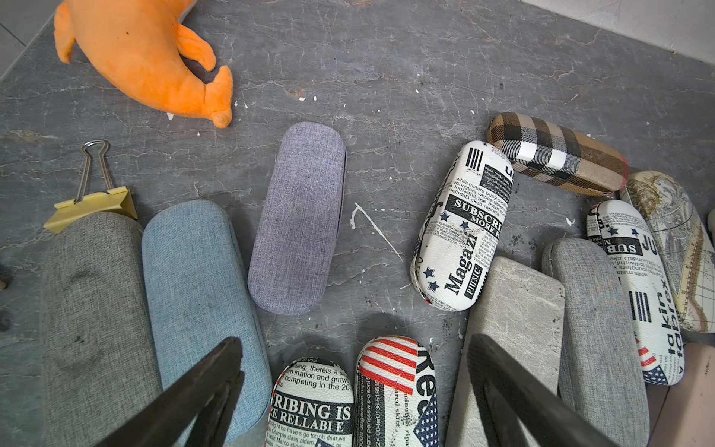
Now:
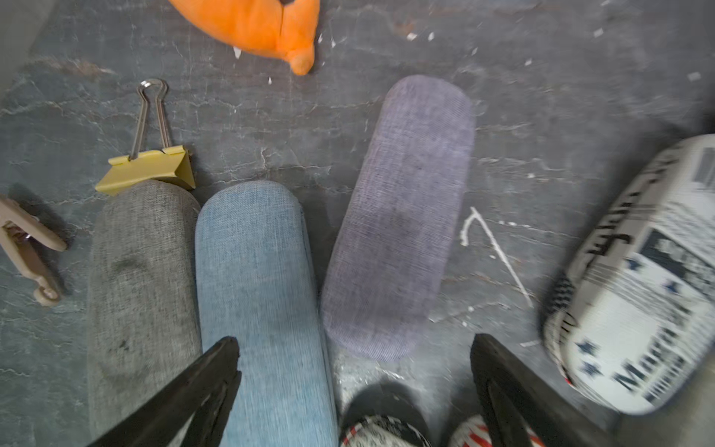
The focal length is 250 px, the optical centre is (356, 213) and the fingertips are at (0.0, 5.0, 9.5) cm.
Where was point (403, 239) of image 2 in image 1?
[302, 223]
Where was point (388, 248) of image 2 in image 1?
[292, 230]
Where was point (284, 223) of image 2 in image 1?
[215, 225]
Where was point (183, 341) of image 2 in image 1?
[134, 325]
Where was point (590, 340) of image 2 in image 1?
[429, 267]
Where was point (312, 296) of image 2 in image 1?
[240, 273]
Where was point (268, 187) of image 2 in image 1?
[201, 203]
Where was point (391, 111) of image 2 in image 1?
[286, 144]
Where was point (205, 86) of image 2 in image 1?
[143, 141]
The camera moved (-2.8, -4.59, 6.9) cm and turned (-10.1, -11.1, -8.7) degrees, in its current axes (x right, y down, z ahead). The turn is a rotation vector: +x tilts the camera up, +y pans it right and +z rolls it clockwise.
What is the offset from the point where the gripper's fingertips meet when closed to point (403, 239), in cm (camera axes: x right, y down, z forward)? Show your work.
Same point in image 1: (302, 223)
Lens distortion: small
With the camera's turn undone = (302, 223) rotated by (10.1, 11.1, 8.7) degrees = (353, 174)
Shift in y = 174 - 239 = -65 px
Pixels from centre = 174 - 213 = -39 px
Depth = (focal length * move down - pixels from centre * move ahead) / shift = (250 * (-4.59) - (-39) * 6.9) / (-65) = (-1147.5 - (-269.1)) / (-65) = -878.4 / (-65) = 13.5 cm
Right of the camera = (x - centre x) * depth / focal length = (403 - 356) * 13.5 / 250 = 2.5 cm
Down from the camera = (y - centre y) * depth / focal length = (239 - 213) * 13.5 / 250 = 1.4 cm
From the fingertips = (right, down, depth) - fingertips = (2.5, 1.4, 13.5) - (0.0, 5.0, 9.5) = (2.5, -3.6, 4.0) cm
Would closing now pinch that exact spot? no
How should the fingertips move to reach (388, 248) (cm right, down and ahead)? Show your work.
Same point in image 1: (292, 230)
Lens distortion: small
With the camera's turn undone = (292, 230) rotated by (10.1, 11.1, 8.7) degrees = (343, 180)
Shift in y = 180 - 248 = -68 px
Pixels from centre = 180 - 213 = -33 px
Depth = (focal length * move down - pixels from centre * move ahead) / shift = (250 * (-4.59) - (-33) * 6.9) / (-68) = (-1147.5 - (-227.7)) / (-68) = -919.8 / (-68) = 13.5 cm
Right of the camera = (x - centre x) * depth / focal length = (388 - 356) * 13.5 / 250 = 1.7 cm
Down from the camera = (y - centre y) * depth / focal length = (248 - 213) * 13.5 / 250 = 1.9 cm
From the fingertips = (right, down, depth) - fingertips = (1.7, 1.9, 13.5) - (0.0, 5.0, 9.5) = (1.7, -3.1, 4.0) cm
Would closing now pinch that exact spot? no
